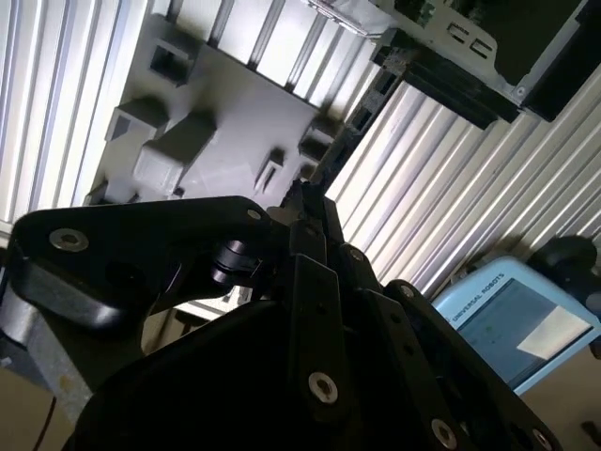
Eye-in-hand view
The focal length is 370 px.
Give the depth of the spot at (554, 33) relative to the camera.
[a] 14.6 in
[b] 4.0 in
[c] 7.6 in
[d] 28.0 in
c
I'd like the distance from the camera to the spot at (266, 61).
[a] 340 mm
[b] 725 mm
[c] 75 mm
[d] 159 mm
a
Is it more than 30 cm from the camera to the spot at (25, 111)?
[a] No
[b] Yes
b
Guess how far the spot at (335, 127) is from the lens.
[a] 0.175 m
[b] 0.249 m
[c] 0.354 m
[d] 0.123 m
c
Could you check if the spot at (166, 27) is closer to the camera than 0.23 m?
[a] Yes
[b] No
b
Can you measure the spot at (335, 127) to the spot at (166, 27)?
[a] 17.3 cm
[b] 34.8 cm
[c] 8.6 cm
a
